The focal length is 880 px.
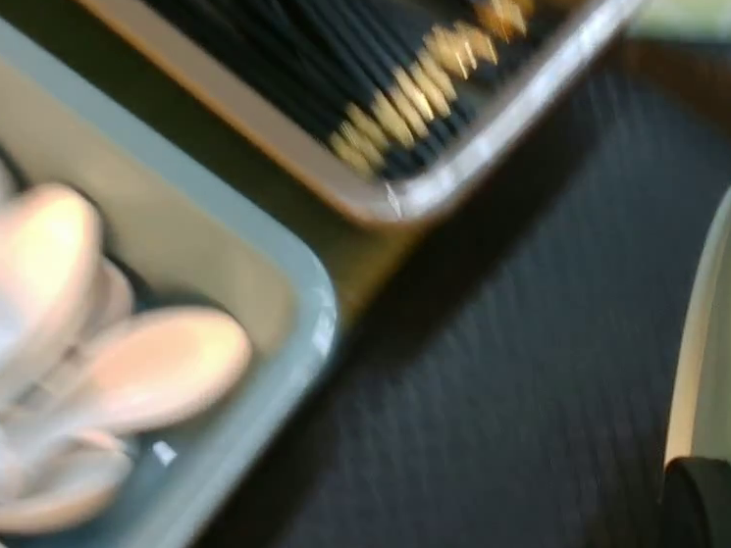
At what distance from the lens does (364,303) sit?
389 mm

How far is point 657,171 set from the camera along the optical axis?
434 millimetres

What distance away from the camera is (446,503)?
362 millimetres

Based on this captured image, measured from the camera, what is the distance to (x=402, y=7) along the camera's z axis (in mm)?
427

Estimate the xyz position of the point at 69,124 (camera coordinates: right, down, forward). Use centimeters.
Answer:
(-10.1, -5.1, 31.2)

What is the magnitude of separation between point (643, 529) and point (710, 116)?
0.21m

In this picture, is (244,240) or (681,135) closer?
(244,240)

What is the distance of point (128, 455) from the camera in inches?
13.17

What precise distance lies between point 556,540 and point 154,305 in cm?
18.8

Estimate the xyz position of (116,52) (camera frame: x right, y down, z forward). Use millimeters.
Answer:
(-107, -96, 392)

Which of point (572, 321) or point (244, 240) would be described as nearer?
point (244, 240)

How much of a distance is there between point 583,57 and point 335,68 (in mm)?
114

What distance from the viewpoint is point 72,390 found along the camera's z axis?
1.085 feet

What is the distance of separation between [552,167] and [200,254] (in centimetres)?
19.1

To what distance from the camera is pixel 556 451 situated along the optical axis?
37.5 centimetres

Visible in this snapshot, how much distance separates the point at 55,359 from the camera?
335mm

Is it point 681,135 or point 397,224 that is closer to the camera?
point 397,224

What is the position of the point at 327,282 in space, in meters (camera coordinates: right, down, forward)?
(-0.013, 0.003, 0.300)

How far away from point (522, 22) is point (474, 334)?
153 millimetres

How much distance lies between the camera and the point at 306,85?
403mm

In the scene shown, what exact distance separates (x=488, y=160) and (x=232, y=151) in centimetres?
11.4
